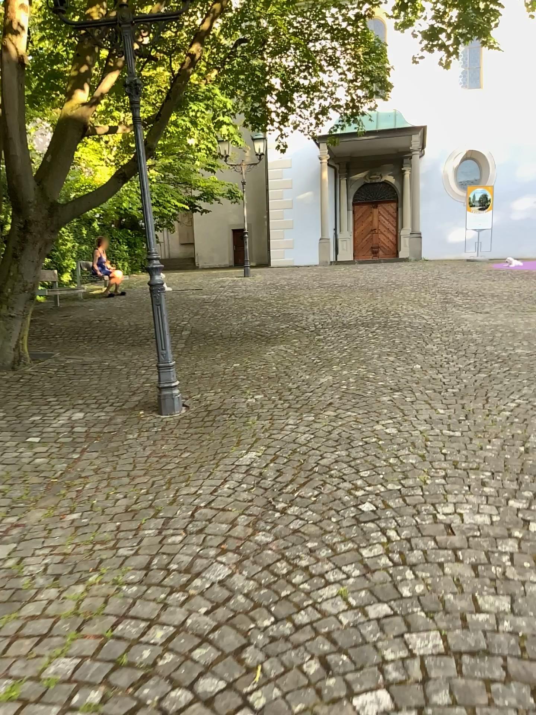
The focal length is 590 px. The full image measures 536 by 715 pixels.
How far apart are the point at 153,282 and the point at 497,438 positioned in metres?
2.66

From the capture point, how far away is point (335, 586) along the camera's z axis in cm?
207

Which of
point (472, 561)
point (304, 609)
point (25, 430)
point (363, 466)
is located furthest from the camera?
point (25, 430)

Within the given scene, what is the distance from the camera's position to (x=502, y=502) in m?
2.58

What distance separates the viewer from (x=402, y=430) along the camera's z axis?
3611 millimetres

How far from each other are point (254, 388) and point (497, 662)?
3387 millimetres

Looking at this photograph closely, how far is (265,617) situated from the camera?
1940 mm

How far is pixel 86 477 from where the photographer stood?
3471 mm

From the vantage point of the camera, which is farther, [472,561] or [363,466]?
[363,466]

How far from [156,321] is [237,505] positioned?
1.96m

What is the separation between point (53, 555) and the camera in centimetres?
253

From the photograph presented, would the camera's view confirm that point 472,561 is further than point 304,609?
Yes

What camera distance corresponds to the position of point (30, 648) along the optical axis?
1.92m

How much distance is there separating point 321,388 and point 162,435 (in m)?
1.33

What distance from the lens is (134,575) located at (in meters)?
2.29

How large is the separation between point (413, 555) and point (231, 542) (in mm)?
736

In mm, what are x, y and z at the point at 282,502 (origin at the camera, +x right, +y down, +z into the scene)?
(71, 719, 2789)

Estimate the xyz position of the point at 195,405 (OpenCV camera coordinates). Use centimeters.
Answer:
(-57, 44, 470)

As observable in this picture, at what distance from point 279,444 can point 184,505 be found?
2.85 ft

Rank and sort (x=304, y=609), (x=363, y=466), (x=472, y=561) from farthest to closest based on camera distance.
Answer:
(x=363, y=466)
(x=472, y=561)
(x=304, y=609)

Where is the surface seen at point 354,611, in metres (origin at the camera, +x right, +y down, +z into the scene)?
(0.28, 0.85, 1.93)

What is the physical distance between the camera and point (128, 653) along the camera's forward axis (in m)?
1.84
